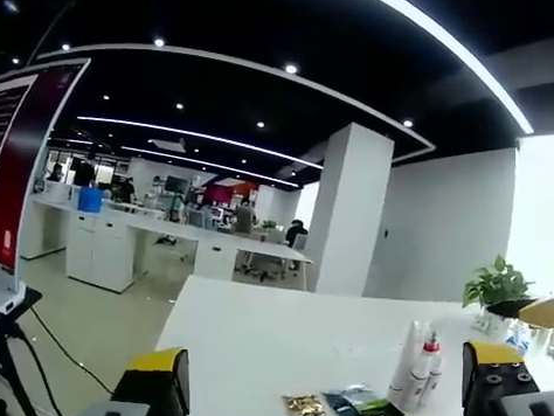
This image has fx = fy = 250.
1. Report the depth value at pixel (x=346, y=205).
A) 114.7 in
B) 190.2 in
A)
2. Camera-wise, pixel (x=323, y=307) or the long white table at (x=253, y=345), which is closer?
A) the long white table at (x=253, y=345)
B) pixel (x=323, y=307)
A)
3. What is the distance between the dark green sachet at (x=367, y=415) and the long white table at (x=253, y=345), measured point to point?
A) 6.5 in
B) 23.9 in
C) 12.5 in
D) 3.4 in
C)
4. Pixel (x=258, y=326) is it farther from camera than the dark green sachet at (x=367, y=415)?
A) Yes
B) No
A)
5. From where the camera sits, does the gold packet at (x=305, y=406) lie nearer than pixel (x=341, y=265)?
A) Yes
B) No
A)
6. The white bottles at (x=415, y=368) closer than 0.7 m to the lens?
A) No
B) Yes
B)
